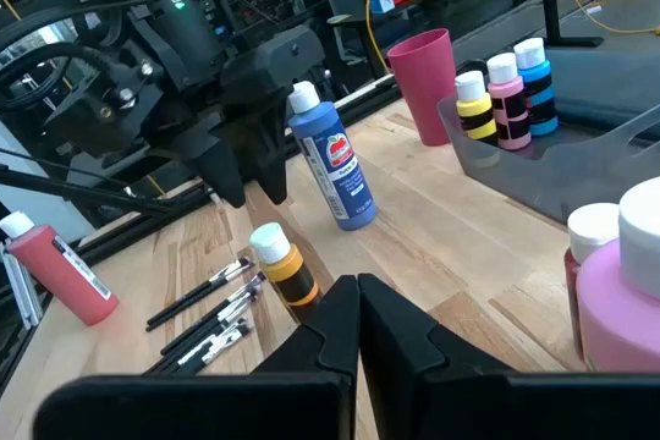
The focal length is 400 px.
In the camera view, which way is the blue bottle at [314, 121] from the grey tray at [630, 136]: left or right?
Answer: left
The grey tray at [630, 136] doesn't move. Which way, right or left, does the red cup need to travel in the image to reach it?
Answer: right
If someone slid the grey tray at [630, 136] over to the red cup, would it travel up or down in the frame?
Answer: up
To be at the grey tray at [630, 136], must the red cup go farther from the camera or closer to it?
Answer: closer
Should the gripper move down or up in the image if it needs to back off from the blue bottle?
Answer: down
